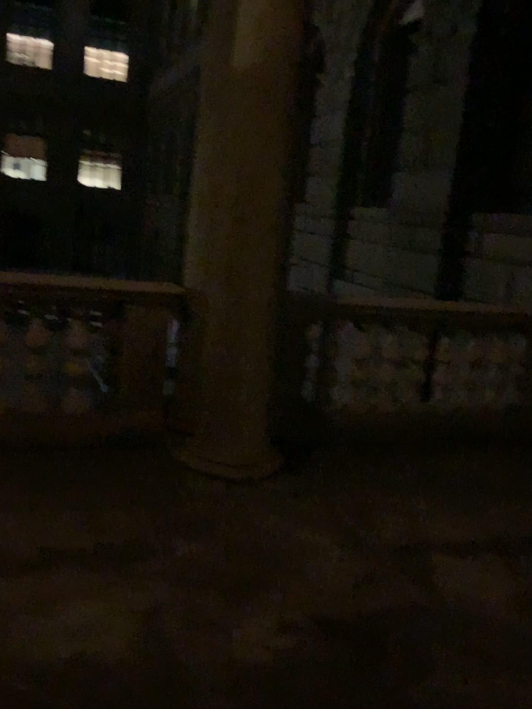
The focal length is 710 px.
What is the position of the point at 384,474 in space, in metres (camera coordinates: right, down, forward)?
(0.71, 0.72, 4.31)

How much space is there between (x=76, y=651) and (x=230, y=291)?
6.10 feet

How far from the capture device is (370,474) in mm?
4289

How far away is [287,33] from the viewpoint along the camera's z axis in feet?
11.1

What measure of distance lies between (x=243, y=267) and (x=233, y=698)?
6.65ft

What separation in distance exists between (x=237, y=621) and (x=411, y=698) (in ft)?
2.23

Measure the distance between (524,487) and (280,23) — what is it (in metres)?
3.01

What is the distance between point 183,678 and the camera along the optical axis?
234 centimetres

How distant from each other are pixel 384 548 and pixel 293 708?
1.24 m

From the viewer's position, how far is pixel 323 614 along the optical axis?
9.09 ft

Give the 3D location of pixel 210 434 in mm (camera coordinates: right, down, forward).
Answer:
(-300, 431, 3863)

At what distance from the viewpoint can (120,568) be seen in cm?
297

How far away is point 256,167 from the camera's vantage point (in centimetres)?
353

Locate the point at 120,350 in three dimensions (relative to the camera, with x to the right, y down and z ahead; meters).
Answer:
(-0.87, -0.02, 4.25)

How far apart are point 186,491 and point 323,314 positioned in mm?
1468

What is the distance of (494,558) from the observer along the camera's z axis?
3371mm

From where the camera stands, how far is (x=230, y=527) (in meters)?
3.44

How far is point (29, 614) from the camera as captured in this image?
102 inches
